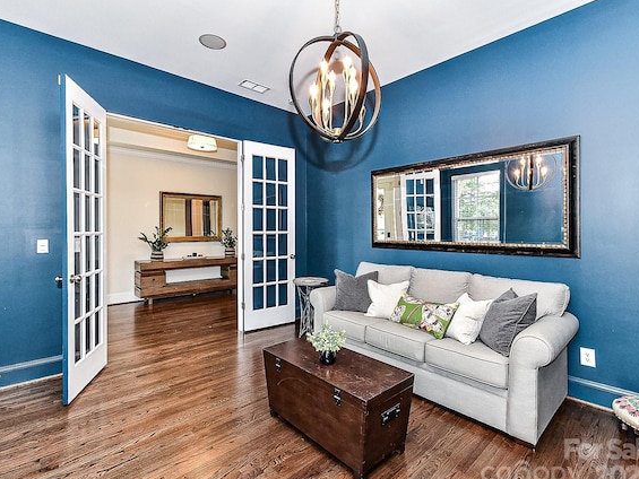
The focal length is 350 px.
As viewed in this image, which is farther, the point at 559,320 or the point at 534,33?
the point at 534,33

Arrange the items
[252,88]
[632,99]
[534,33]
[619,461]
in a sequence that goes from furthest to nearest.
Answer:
[252,88] → [534,33] → [632,99] → [619,461]

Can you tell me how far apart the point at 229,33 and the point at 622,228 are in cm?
346

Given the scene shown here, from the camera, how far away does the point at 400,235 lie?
3.90 m

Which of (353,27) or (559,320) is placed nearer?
(559,320)

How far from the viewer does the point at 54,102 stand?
3049 mm

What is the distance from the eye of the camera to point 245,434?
2.26 meters

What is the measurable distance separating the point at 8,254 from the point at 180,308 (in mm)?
2950

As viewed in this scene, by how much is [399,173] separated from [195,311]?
149 inches

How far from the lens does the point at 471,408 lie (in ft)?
7.75

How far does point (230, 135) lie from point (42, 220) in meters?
2.18

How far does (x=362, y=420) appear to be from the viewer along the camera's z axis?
1782 millimetres

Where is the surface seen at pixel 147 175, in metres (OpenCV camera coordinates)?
(-3.15, -1.17, 6.30)

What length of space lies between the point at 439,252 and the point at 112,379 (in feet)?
10.7

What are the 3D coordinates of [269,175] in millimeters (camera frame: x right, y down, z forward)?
(-677, -869, 4664)

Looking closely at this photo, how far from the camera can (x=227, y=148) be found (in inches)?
254

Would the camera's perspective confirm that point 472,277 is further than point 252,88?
No

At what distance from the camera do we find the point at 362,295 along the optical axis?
348cm

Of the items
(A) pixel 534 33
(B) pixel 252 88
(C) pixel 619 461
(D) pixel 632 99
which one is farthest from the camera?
(B) pixel 252 88

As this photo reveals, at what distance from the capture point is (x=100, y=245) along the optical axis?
126 inches

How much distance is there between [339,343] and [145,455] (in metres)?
1.31

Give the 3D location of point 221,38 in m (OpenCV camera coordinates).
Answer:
(-0.89, -1.82, 3.09)

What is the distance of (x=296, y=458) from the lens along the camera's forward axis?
2.03 m
